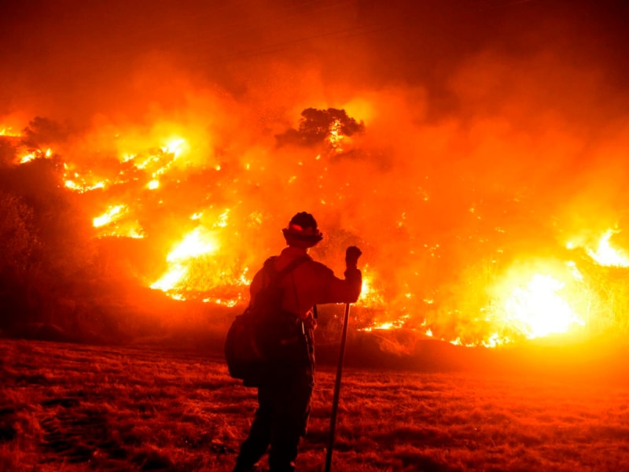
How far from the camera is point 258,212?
966 inches

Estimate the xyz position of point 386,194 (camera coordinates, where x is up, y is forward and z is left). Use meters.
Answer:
(1.95, 23.41, -3.40)

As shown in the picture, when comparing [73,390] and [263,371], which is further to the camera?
[73,390]

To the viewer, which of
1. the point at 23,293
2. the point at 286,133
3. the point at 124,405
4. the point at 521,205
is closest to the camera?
the point at 124,405

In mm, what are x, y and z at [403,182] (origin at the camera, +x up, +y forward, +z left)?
(2547, 23766, -4283)

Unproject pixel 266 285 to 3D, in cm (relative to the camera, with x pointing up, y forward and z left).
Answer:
(-38, 379, 37)

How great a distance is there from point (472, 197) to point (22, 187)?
72.6 feet

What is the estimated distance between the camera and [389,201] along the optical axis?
75.9 ft

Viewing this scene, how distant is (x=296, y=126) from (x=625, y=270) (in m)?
19.4

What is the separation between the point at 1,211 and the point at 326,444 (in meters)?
20.3

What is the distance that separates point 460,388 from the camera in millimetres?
9945

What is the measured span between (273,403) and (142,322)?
15.3 meters

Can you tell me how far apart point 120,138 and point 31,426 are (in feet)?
106

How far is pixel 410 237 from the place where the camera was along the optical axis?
2170 centimetres

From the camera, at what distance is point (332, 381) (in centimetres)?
973

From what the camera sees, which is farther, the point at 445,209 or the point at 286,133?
the point at 286,133

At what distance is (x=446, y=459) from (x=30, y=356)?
852 centimetres

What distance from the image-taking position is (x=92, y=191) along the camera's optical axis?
28625 millimetres

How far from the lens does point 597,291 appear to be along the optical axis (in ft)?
57.9

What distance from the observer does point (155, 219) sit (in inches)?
1031

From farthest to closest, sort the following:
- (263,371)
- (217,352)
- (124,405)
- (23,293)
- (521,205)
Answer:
(521,205) > (23,293) > (217,352) > (124,405) > (263,371)

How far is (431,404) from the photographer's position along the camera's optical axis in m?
8.27

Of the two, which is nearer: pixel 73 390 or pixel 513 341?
pixel 73 390
